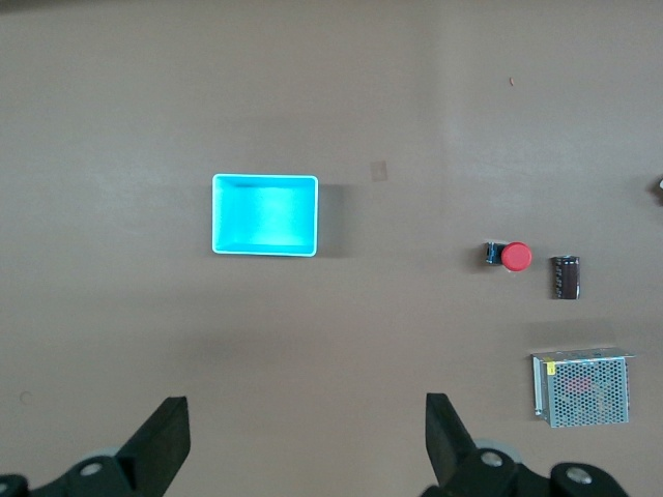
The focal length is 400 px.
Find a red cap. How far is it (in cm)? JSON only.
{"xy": [516, 254], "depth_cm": 52.2}
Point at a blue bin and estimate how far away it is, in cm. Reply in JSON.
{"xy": [263, 212], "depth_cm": 60.8}
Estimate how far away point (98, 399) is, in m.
0.65
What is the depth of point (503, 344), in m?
0.60
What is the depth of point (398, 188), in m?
0.60
